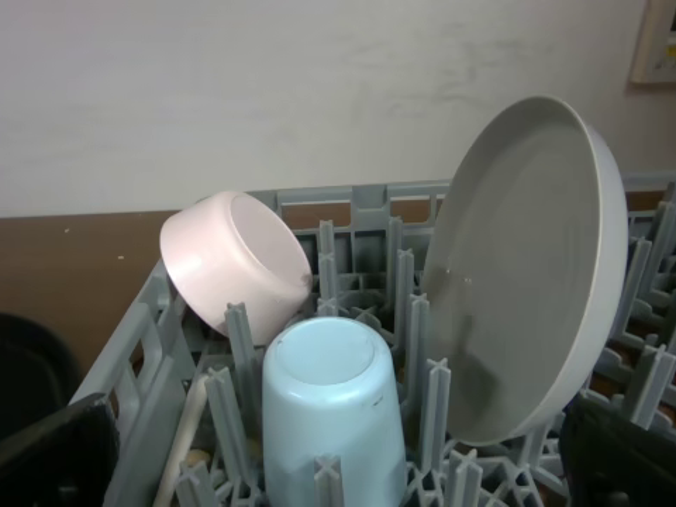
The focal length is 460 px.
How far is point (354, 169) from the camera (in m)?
0.62
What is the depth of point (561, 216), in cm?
21.7
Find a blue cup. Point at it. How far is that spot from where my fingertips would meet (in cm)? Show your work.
Where the fingertips would meet: at (331, 421), depth ≈ 9.5 cm
Blue cup: at (330, 402), depth ≈ 18.6 cm
Ahead = object depth - fingertip depth = 18.6 - 9.5 = 9.1 cm
Right of the fingertips ≈ -0.1 cm
Down from the fingertips ≈ 2.6 cm
Straight-line distance = √(ahead² + right² + down²) = √(9.1² + (-0.1)² + 2.6²) = 9.5 cm
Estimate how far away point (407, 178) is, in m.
0.62
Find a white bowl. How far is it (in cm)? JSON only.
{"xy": [235, 264], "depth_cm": 29.5}
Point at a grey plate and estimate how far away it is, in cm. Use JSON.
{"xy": [527, 268], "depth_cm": 24.7}
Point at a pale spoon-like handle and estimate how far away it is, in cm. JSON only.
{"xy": [186, 431], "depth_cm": 28.7}
